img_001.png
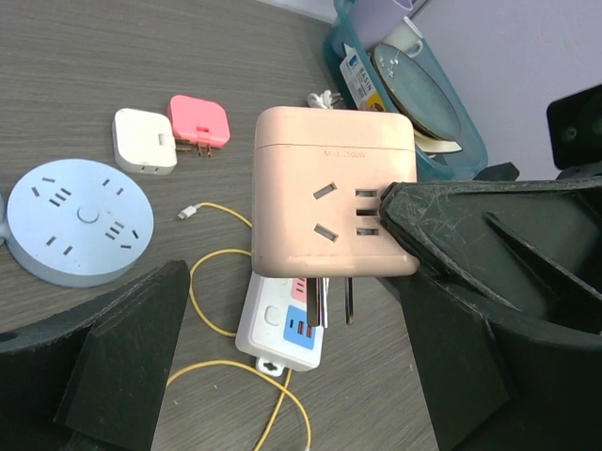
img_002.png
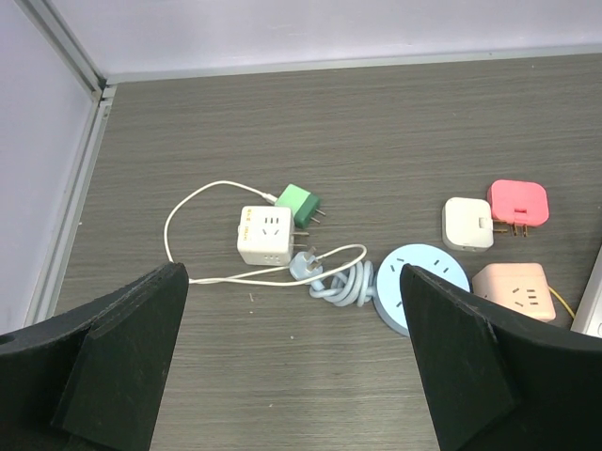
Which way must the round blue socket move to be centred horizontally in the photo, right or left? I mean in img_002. left
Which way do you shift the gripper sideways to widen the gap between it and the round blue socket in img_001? right
